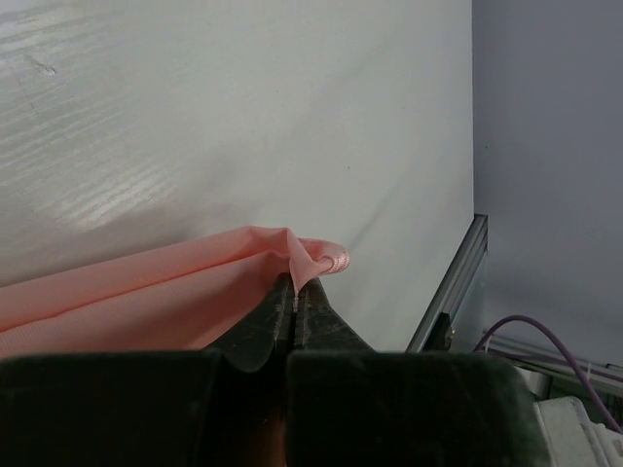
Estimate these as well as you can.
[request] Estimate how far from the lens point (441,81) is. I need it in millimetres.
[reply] That's 371 mm.
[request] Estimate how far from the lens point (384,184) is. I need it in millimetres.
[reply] That's 307 mm.
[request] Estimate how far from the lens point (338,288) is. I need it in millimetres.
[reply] That's 274 mm.
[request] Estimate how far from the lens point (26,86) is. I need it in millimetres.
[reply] That's 108 mm.
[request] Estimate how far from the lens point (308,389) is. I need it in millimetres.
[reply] That's 32 mm.
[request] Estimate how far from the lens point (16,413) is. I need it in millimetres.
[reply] That's 31 mm.
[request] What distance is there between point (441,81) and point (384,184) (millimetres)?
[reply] Roughly 144 mm.
